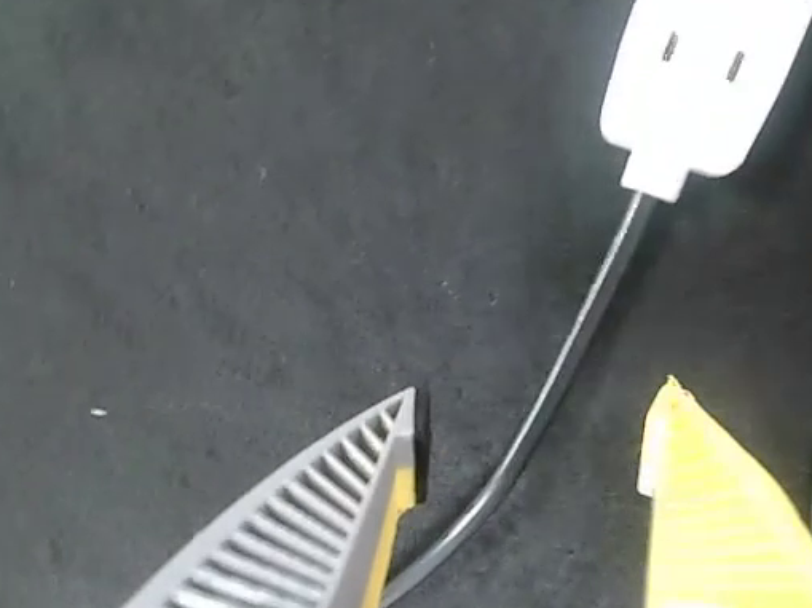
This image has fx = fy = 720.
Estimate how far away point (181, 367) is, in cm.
18.2
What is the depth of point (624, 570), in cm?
16.2
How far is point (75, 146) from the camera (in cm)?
18.3
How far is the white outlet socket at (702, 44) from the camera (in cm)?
12.5
